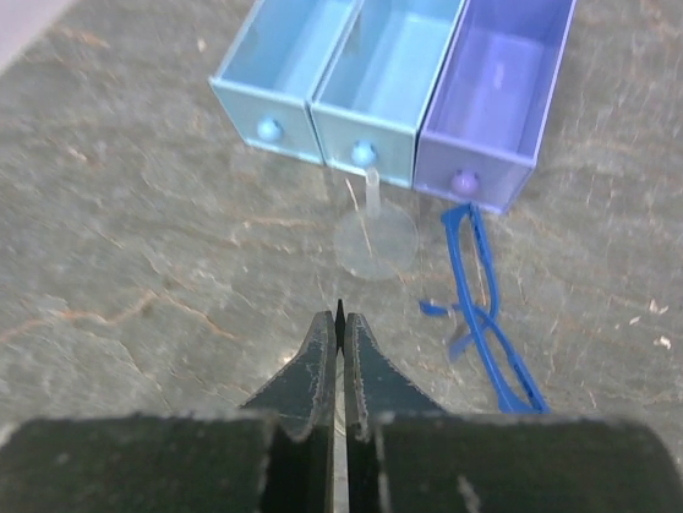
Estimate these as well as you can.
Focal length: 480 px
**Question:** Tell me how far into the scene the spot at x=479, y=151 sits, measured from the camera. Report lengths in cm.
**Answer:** Seen from the camera, the spot at x=479, y=151 lies at a depth of 30 centimetres.

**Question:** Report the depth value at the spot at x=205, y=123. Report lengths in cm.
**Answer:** In camera coordinates, the spot at x=205, y=123 has a depth of 42 centimetres.

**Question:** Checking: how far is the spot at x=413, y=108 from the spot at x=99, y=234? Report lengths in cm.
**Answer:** Measured in 3D, the distance from the spot at x=413, y=108 to the spot at x=99, y=234 is 28 centimetres.

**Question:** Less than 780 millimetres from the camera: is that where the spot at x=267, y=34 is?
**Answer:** yes

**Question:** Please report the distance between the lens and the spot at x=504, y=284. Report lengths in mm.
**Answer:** From the viewpoint of this photo, the spot at x=504, y=284 is 343 millimetres away.

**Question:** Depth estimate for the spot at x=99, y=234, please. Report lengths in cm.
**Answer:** From where the picture was taken, the spot at x=99, y=234 is about 39 centimetres away.

